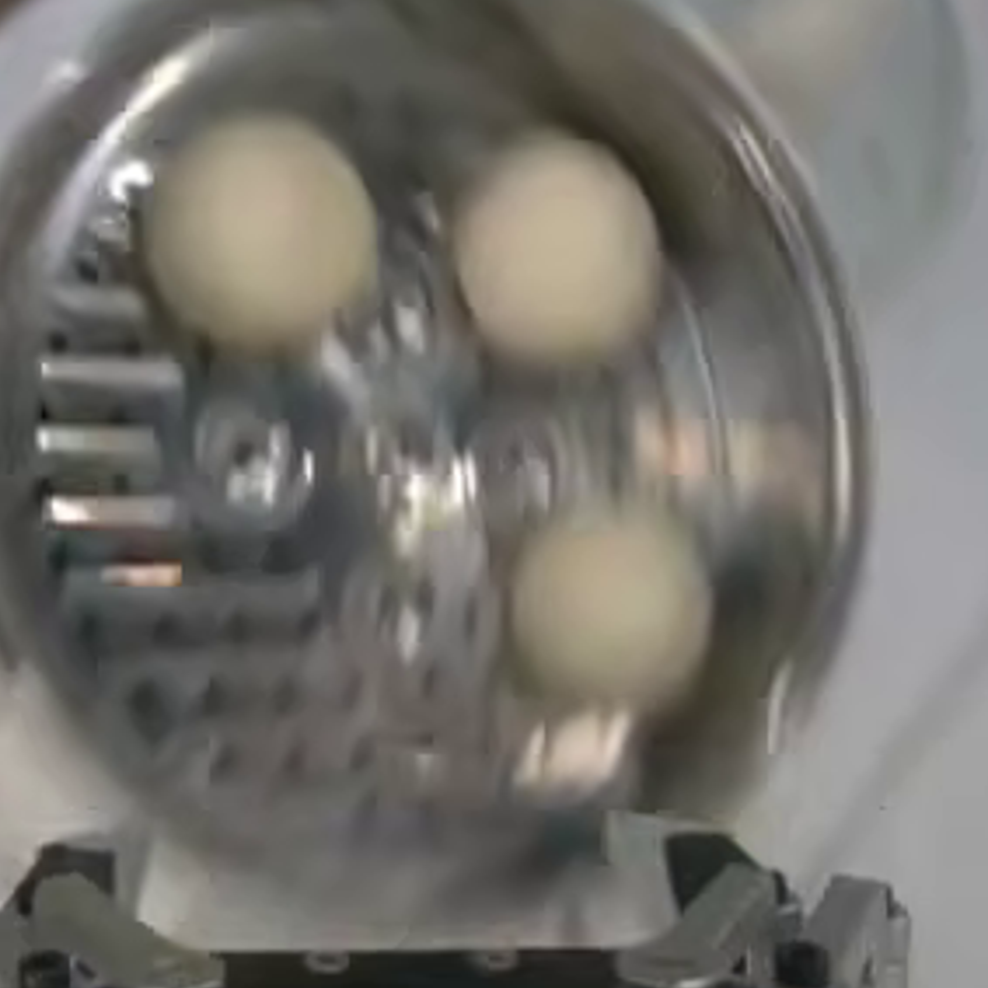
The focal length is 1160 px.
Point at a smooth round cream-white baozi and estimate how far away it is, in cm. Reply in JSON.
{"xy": [256, 211], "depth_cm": 35.5}
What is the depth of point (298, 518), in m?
0.391
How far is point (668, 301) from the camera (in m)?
0.422
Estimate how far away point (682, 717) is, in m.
0.400
